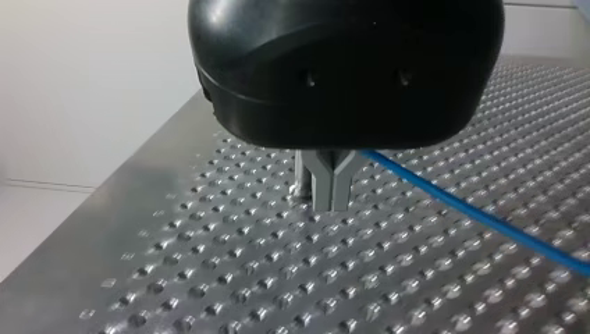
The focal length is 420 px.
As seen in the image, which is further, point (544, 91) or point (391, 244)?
point (544, 91)

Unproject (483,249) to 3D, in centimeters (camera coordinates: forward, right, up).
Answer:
(23.9, 10.4, -3.9)

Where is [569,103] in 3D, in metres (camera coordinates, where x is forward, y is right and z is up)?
(0.477, 0.304, 0.086)

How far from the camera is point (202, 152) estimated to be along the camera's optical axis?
33.1 centimetres

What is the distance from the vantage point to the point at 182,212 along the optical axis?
258 millimetres

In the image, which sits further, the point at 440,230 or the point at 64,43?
the point at 64,43

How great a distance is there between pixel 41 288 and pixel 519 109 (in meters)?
0.46

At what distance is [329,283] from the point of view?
0.21 meters

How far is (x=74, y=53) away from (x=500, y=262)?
1.32m

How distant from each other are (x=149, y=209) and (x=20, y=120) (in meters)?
1.39

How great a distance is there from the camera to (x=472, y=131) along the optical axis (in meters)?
0.39

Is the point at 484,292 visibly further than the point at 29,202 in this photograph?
No

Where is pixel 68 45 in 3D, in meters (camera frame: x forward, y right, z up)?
(1.217, -0.662, 0.387)

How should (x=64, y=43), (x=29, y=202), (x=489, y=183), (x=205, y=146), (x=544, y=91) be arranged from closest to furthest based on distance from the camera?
(x=489, y=183), (x=205, y=146), (x=544, y=91), (x=64, y=43), (x=29, y=202)

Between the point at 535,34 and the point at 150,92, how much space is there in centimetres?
105.7

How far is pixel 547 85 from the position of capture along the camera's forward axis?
1.758 ft

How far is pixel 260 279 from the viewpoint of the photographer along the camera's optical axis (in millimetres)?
210

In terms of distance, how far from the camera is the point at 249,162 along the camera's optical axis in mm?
319

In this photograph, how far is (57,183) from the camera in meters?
1.48

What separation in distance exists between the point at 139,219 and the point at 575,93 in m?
0.51

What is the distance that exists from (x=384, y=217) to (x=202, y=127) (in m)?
0.19

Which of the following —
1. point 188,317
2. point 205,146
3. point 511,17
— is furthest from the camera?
point 511,17

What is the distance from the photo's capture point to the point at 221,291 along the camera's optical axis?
7.93 inches
